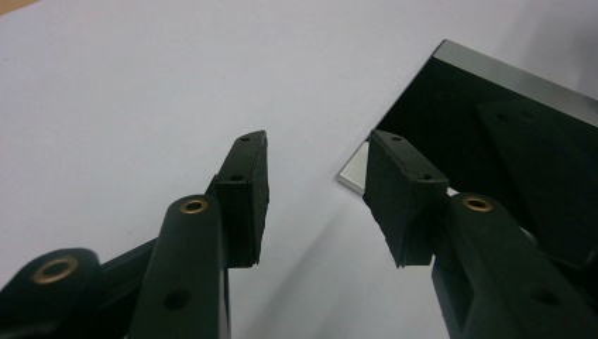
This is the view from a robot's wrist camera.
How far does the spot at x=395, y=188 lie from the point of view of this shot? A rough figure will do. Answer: It's 0.09 m away.
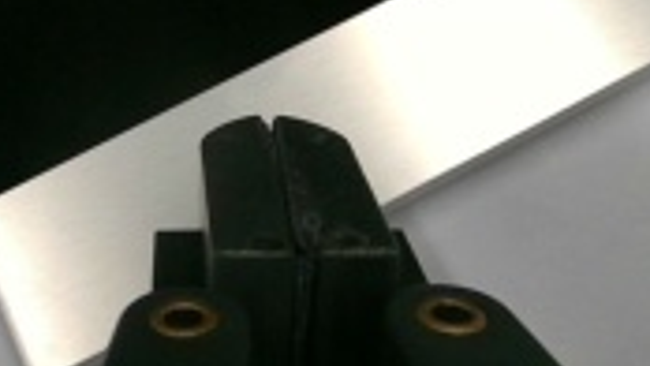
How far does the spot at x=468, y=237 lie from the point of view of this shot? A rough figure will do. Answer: It's 0.13 m away.
